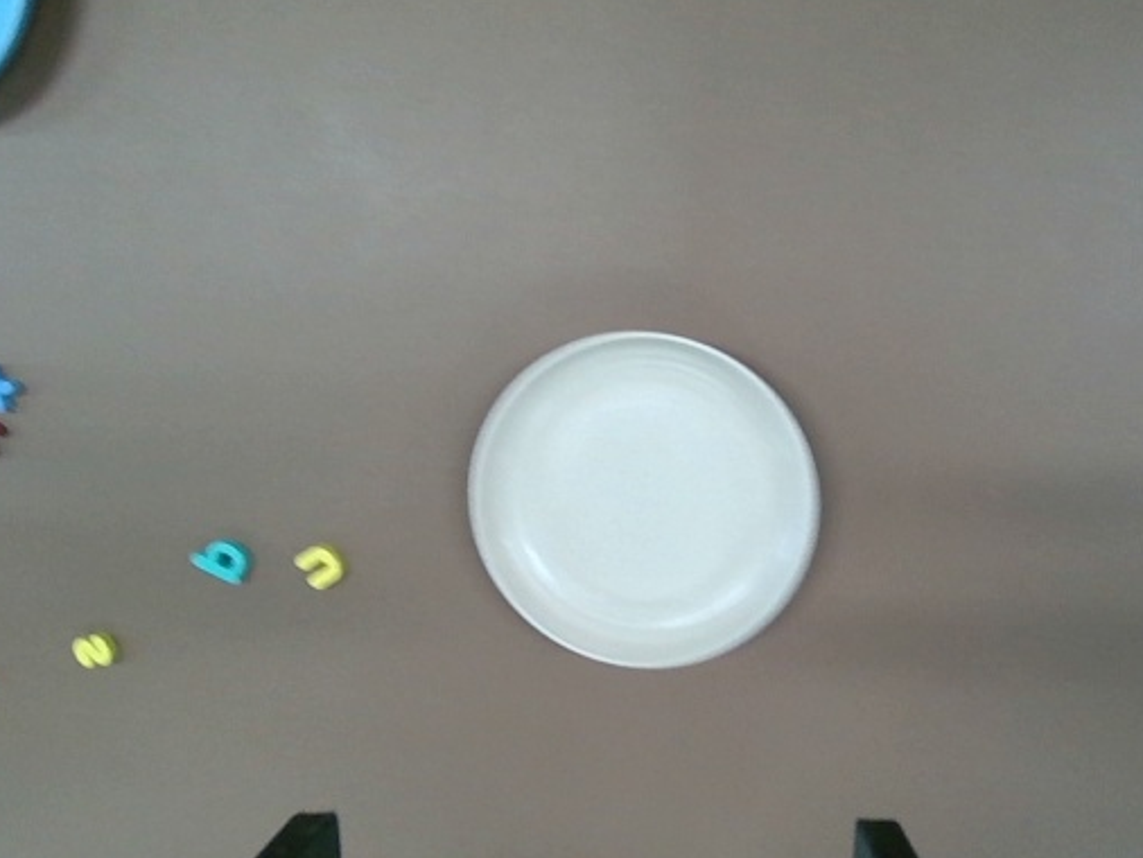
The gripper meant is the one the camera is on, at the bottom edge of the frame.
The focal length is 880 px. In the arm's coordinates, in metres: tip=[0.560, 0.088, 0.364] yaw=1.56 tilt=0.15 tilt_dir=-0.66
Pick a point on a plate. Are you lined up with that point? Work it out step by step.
Plate: pixel (644, 477)
Going straight down, the gripper lands at: (693, 479)
Gap right in the image: about -0.028 m
Gap up in the image: about 0.001 m
Image right, in the arm's axes = (cos(yaw), sin(yaw)) = (cos(1.56), sin(1.56)) = (0.011, 1.000)
Image up, in the arm's axes = (-sin(yaw), cos(yaw)) = (-1.000, 0.011)
Move = gap right * image right + gap up * image up = -0.028 * (0.011, 1.000) + 0.001 * (-1.000, 0.011) = (-0.001, -0.028) m
Goal = tip + move = (0.560, 0.088) + (-0.001, -0.028) = (0.559, 0.060) m
Distance to move = sqrt((-0.001)^2 + (-0.028)^2) = 0.028 m
Lined up (within 0.02 m)? 0.028 >= 0.02, so no
